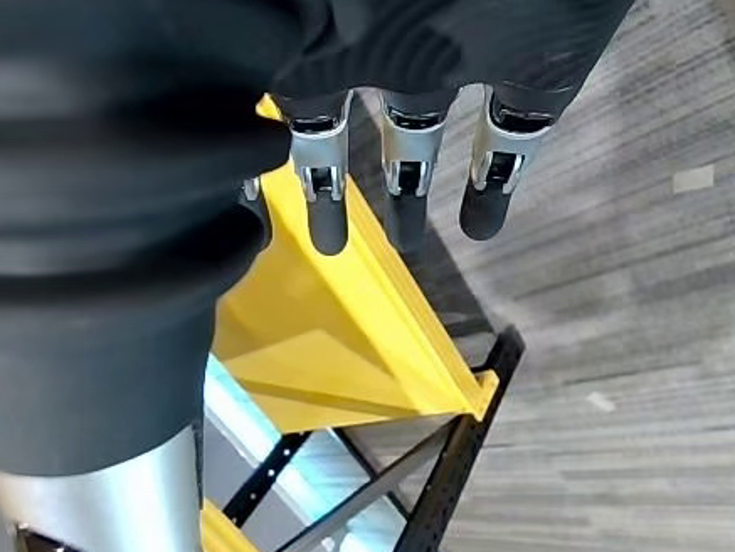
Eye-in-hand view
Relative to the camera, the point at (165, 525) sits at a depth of 7.8 cm.
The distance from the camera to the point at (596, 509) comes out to 91.2 cm.
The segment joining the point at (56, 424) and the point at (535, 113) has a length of 10.9 cm.
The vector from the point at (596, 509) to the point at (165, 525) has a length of 101.5 cm.
